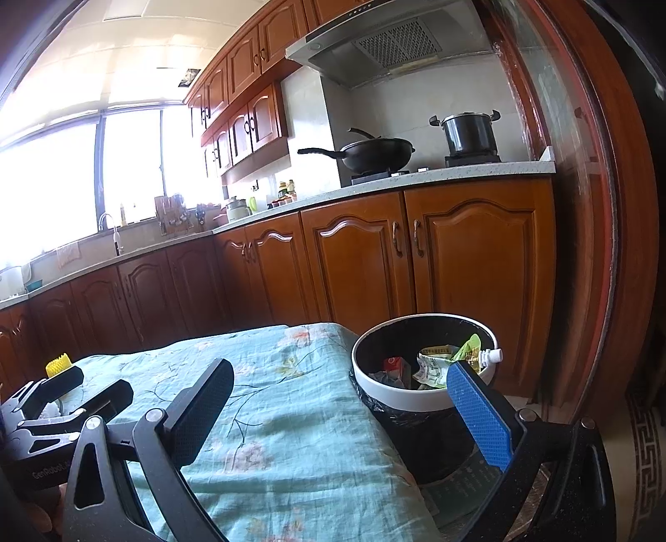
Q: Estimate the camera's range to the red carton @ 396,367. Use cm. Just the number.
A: 38
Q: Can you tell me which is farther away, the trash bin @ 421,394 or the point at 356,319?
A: point at 356,319
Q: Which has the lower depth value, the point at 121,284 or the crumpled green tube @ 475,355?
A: crumpled green tube @ 475,355
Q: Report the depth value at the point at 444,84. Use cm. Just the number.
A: 91
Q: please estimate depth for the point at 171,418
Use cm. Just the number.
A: 6
